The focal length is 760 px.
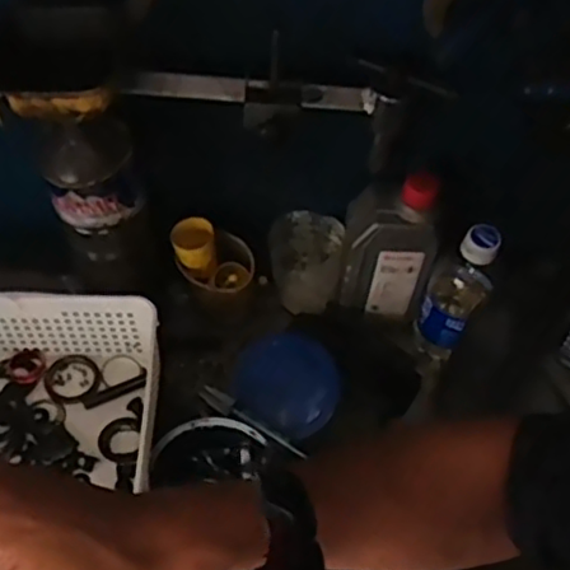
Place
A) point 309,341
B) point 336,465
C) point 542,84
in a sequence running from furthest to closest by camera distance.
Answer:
point 309,341 → point 542,84 → point 336,465

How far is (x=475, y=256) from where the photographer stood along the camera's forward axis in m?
0.649

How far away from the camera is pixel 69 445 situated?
0.651 meters

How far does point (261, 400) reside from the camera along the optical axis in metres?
0.714

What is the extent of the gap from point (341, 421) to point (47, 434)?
0.891 feet

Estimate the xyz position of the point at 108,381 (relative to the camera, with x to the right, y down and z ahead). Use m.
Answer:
(-0.165, 0.092, 0.707)

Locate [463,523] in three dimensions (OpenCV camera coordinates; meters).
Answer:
(0.097, 0.131, 0.402)

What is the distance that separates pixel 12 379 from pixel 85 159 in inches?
9.29

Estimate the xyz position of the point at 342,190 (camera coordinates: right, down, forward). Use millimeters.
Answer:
(52, -82, 708)

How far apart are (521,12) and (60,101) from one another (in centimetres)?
32.4

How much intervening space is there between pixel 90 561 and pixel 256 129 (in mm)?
373

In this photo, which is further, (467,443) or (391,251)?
(391,251)

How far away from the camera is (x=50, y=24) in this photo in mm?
566

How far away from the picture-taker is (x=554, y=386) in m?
0.734

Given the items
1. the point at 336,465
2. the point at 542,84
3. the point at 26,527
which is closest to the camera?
the point at 26,527

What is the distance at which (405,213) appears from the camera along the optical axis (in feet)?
2.182

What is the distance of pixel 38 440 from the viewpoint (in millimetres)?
657

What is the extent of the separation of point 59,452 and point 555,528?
1.394ft

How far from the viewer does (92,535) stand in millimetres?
294

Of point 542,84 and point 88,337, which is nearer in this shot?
point 542,84

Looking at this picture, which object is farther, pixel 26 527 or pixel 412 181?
pixel 412 181

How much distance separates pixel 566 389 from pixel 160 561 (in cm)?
53.4

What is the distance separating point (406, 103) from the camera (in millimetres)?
617
